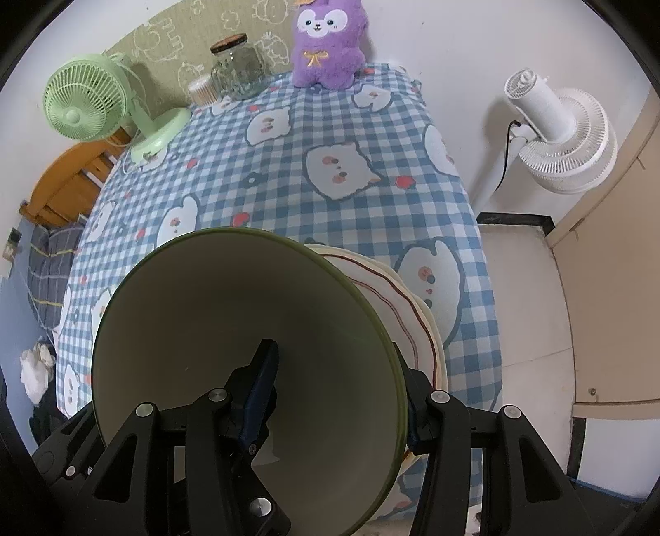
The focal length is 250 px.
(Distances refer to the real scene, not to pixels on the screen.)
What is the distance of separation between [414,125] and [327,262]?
1.070 feet

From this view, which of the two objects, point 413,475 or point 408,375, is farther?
point 413,475

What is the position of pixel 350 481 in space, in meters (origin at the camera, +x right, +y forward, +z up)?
(0.009, 0.077, -0.077)

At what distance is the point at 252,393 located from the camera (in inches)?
3.11

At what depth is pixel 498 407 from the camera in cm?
17.1

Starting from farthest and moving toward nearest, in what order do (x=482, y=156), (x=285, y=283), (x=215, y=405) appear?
(x=482, y=156) > (x=285, y=283) > (x=215, y=405)

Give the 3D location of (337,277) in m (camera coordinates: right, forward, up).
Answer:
(0.003, 0.075, 0.002)

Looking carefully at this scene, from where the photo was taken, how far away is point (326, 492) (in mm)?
81

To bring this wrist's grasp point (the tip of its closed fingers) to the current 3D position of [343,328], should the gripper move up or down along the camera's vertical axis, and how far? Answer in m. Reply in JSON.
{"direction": "up", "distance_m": 0.021}

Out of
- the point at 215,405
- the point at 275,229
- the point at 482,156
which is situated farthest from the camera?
the point at 482,156

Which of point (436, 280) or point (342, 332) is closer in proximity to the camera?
point (342, 332)

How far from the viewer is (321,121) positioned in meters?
0.32

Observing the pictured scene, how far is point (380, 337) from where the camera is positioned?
70mm

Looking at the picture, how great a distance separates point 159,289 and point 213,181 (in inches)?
10.85

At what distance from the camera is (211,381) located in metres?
0.12

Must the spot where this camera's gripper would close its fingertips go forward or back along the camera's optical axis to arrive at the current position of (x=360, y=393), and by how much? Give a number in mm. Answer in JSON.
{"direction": "back", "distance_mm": 40}

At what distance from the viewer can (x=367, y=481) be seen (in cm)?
6.8

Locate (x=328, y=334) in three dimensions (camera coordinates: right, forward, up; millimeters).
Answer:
(0, 96, -19)

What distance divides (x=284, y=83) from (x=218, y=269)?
49.4 centimetres

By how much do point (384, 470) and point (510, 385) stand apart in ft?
3.50

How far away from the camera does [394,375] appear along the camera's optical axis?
0.07 meters

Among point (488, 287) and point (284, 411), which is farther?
point (488, 287)

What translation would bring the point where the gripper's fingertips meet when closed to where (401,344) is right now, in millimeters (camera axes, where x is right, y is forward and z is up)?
(47, 31, -4)

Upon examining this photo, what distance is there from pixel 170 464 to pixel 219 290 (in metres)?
0.08

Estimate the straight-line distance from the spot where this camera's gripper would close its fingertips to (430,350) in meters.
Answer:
0.07

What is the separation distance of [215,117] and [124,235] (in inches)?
11.08

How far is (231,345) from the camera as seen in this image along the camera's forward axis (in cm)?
12.2
